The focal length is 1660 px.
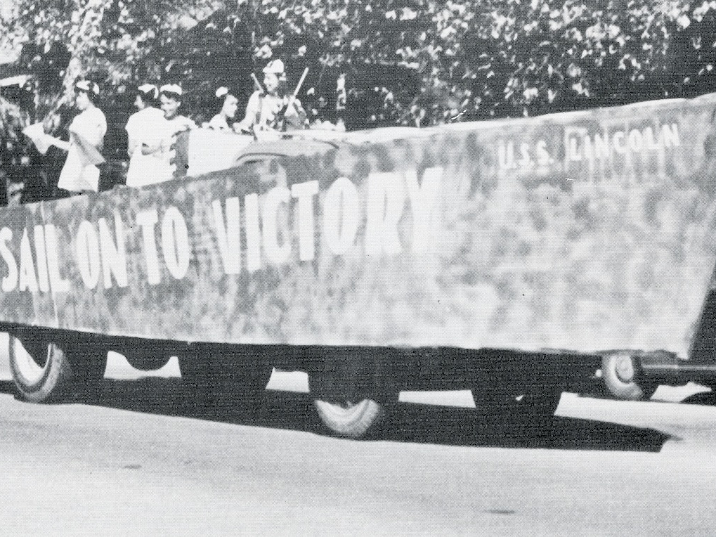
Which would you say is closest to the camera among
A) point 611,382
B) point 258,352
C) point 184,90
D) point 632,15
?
point 258,352

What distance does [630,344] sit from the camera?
9877mm

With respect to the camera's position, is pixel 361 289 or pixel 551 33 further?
pixel 551 33

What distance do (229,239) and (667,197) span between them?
3.61m

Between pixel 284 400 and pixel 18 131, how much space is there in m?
14.2

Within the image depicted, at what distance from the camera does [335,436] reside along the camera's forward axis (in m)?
11.6

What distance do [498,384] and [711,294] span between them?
2959 millimetres

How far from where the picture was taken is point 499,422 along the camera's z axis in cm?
1246

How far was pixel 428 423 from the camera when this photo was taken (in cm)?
1264

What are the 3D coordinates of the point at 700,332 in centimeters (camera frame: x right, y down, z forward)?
(283, 53, 1372)

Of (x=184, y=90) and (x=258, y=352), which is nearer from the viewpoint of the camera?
(x=258, y=352)

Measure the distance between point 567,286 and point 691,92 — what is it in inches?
474

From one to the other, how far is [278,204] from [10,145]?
16951mm

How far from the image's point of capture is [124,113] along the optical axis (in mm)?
26805

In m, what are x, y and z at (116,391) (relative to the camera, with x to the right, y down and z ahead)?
(-2.27, 1.16, 15.58)

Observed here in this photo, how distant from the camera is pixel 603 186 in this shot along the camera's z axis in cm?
995

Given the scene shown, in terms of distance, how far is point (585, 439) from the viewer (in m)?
11.6

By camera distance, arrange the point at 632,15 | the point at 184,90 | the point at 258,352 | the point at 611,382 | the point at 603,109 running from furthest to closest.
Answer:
the point at 184,90, the point at 632,15, the point at 611,382, the point at 258,352, the point at 603,109

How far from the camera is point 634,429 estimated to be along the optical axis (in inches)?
486

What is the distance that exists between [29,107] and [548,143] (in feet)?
60.9

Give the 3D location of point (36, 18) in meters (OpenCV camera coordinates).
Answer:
(-5.02, -3.91, 25.91)

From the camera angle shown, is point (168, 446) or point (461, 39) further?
point (461, 39)

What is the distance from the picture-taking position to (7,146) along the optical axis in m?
27.7
